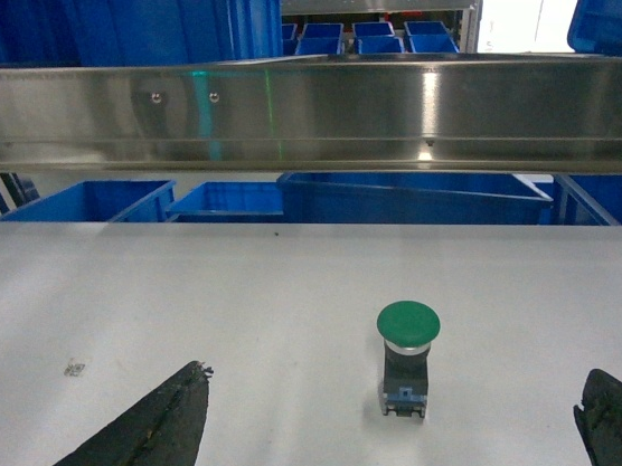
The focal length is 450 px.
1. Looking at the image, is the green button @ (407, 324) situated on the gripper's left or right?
It's right for the green button @ (407, 324).
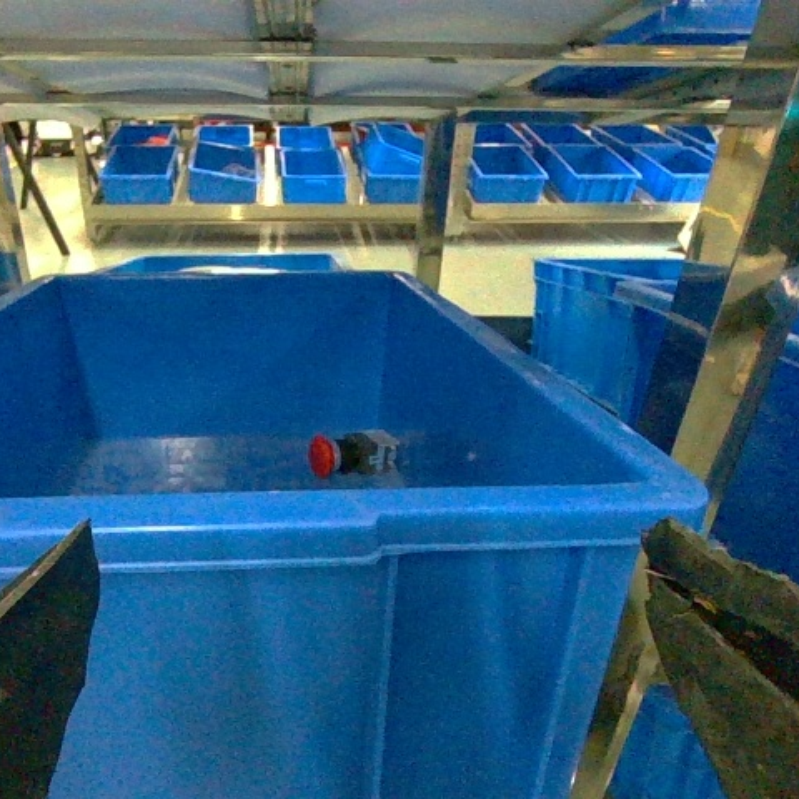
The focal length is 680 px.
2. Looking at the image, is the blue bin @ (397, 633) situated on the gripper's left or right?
It's right for the blue bin @ (397, 633).
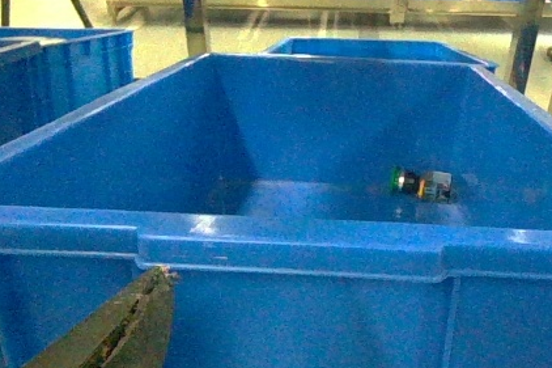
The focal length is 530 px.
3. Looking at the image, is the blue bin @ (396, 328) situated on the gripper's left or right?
It's right for the blue bin @ (396, 328).
